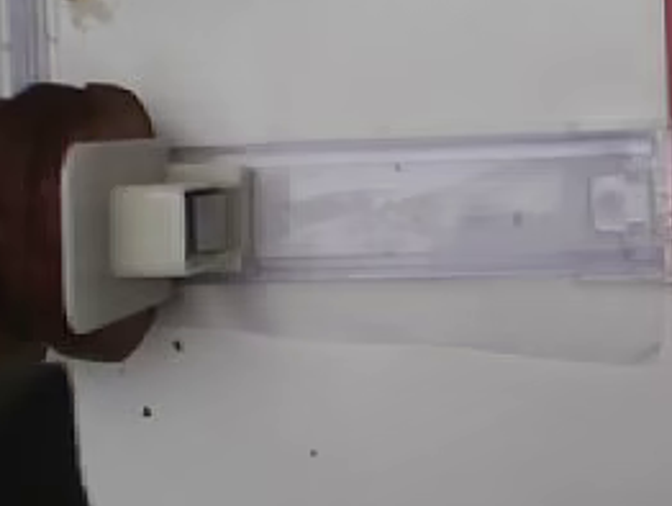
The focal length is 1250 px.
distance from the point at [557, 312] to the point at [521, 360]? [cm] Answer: 1.5
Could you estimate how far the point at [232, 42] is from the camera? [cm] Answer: 31.5
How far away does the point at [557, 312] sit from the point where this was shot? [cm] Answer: 30.4
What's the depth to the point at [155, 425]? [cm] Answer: 33.0
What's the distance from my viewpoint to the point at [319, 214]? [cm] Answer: 31.5
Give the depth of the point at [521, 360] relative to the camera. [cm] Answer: 30.8
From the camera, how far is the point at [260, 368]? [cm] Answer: 32.3
